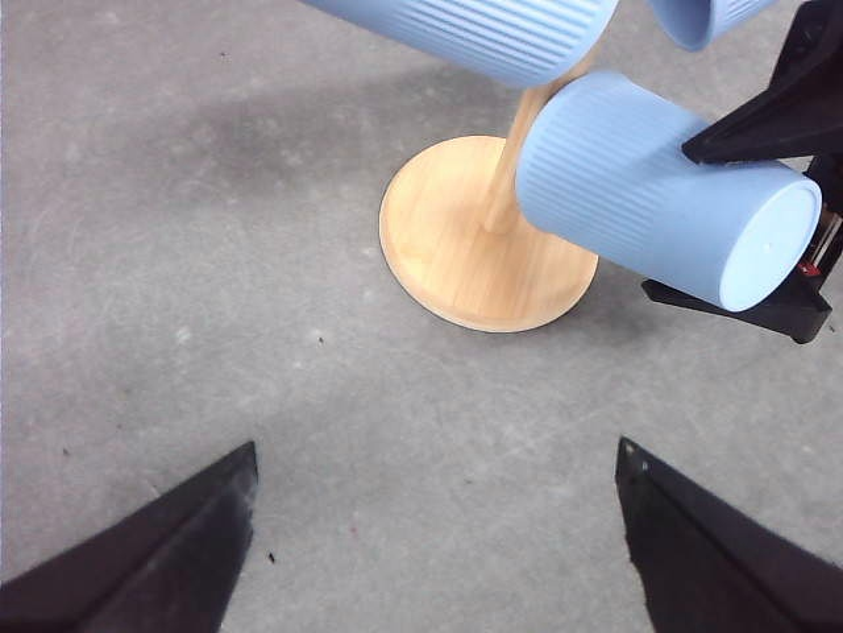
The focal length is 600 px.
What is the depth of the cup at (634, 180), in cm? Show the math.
Physical span ≈ 12.7 cm
Edge pixels: (533, 126), (793, 266)
Span in pixels = √((793 − 533)² + (266 − 126)²) = 295 px
Distance from the camera = focal length × physical span / span in pixels = 600 × 12.7 / 295 = 25.8 cm
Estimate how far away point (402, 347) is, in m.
0.375
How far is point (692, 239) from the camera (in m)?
0.235
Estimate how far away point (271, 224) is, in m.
0.399
